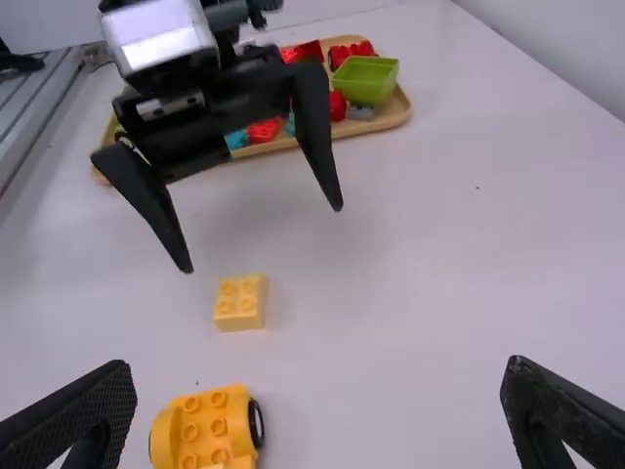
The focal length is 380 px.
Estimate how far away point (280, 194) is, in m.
0.381
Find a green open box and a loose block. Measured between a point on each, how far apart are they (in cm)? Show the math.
Green open box: pixel (366, 80), depth ~ 45.7 cm
Loose block: pixel (241, 302), depth ~ 27.3 cm
Offset across the image ~ 26.1 cm
Depth offset = 45.7 - 27.3 = 18.4 cm
Distance = sqrt(offset across the image**2 + depth offset**2) = sqrt(26.1**2 + 18.4**2) = 31.9 cm
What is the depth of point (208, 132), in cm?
24.3
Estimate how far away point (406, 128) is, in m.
0.432
